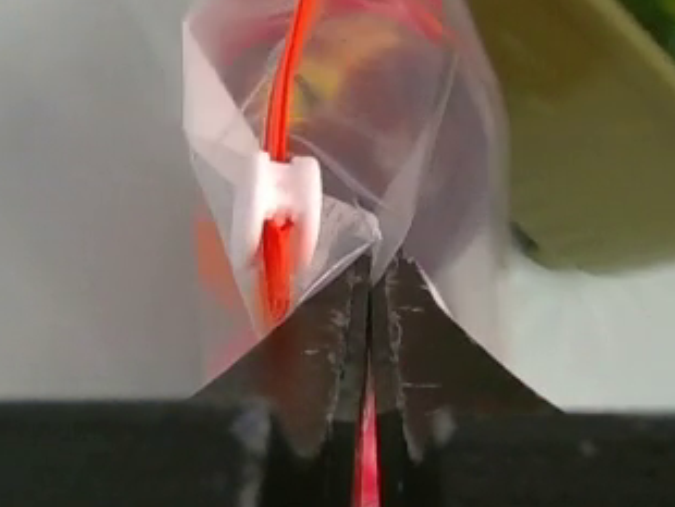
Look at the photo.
Operator: Give me the range from the camera to the point at (105, 305). A rough figure will do.
Robot: 345 millimetres
Operator: Which of these two is further from the camera: the point at (18, 203), the point at (181, 490)?
Robot: the point at (18, 203)
Operator: Is the point at (142, 490) more in the foreground than the point at (628, 27)?
Robot: yes
Operator: Now determine: the point at (573, 81) or the point at (647, 325), which is farther from the camera?
Robot: the point at (647, 325)
